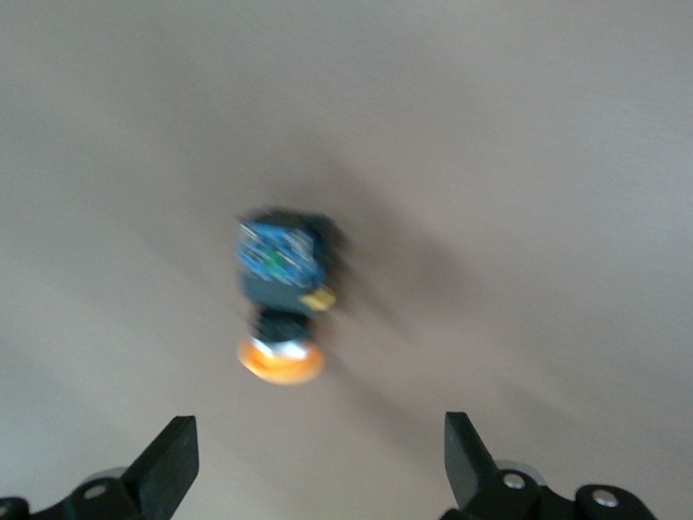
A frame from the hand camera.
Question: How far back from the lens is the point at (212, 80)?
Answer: 19.0 centimeters.

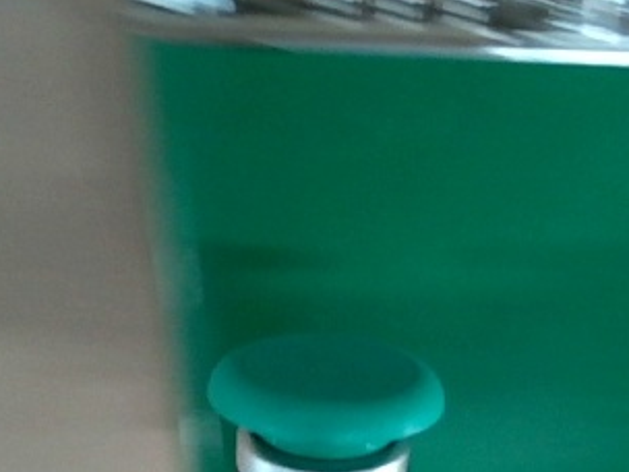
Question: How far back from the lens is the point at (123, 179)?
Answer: 27.0 centimeters.

